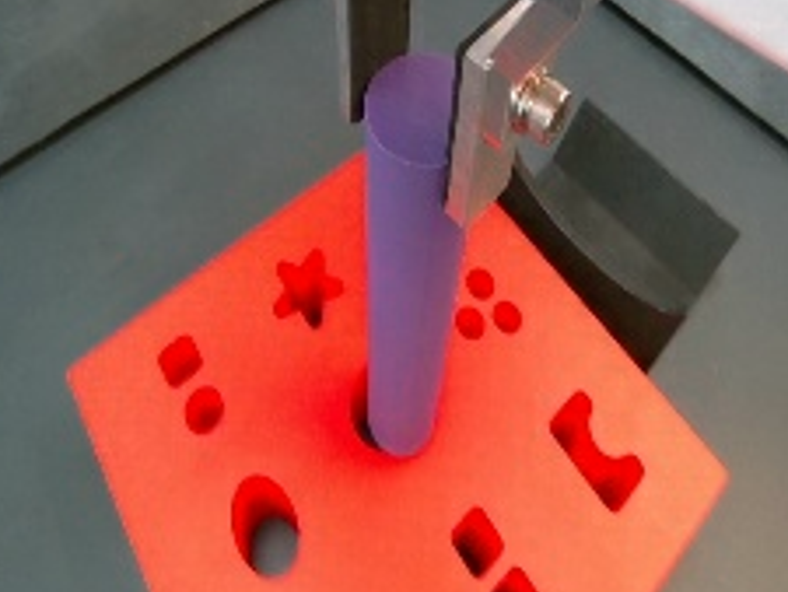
If the purple round peg were packed so it is in the same image column as the red block at pixel [555, 492], would that mean pushing it right?
Answer:
yes
Treating the picture as a map oriented with south at the top, which is further south: the purple round peg or the red block at pixel [555, 492]?
Answer:
the purple round peg
Sliding the purple round peg toward the red block at pixel [555, 492]? Push it left or right, as the camera sees it?
Answer:
right
Looking from the bottom of the picture upward, is the purple round peg seen earlier than the red block at pixel [555, 492]?
Answer:
no
